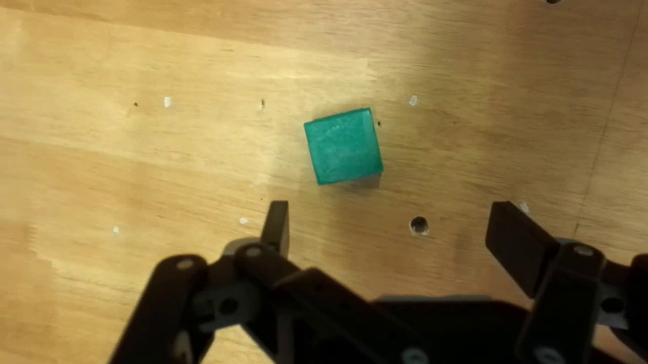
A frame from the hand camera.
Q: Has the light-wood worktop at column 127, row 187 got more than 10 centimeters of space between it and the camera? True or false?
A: true
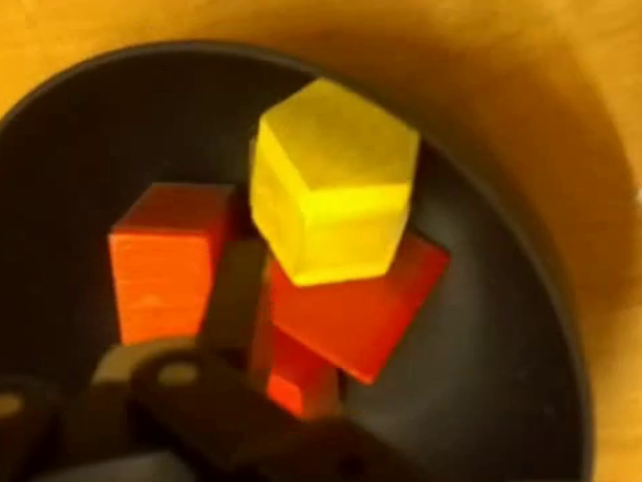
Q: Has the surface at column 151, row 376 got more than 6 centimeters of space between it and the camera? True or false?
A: true
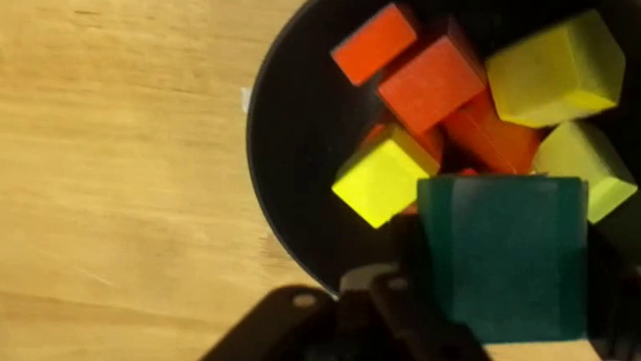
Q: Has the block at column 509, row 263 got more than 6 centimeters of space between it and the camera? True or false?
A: true
